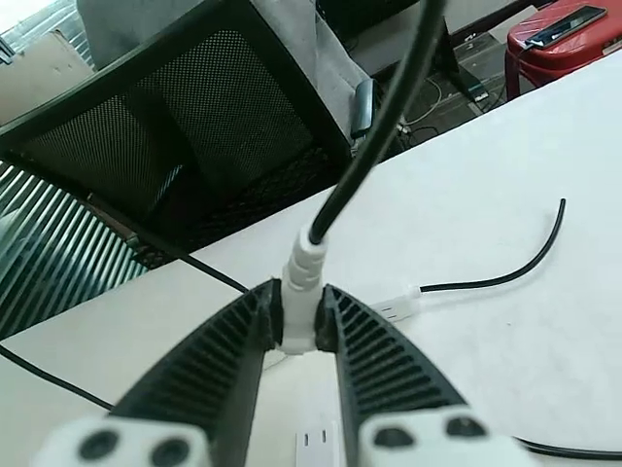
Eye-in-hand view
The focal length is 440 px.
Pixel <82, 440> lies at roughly 7.2 cm from the camera.
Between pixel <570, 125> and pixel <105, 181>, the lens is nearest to pixel <570, 125>.
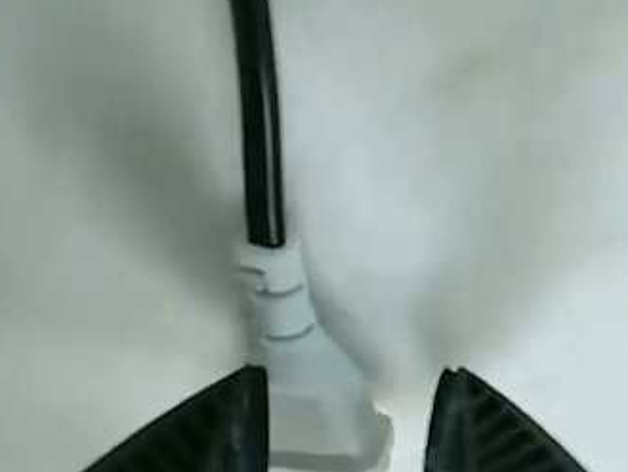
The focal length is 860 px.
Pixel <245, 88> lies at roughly 10.4 cm from the camera.
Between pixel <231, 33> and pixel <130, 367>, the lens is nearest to pixel <231, 33>.
